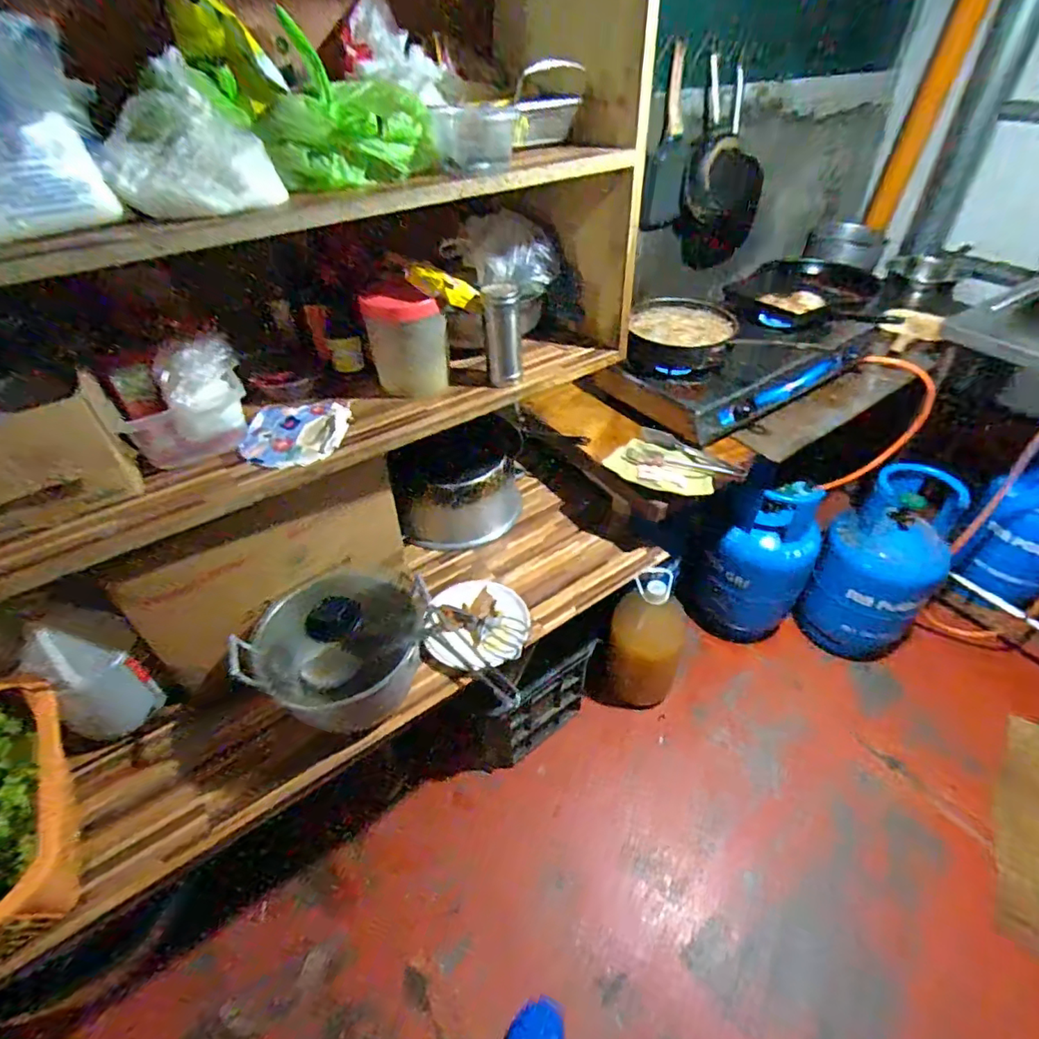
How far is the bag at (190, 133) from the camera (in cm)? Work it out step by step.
Edges: (151, 58), (280, 205)
Real size ≈ 21.1 cm
Size in the image = √((280 - 151)² + (205 - 58)²) = 196 px
Focal length ≈ 550 px
Depth = focal length · real size / size in the image = 550 · 21.1 / 196 = 59.2 cm
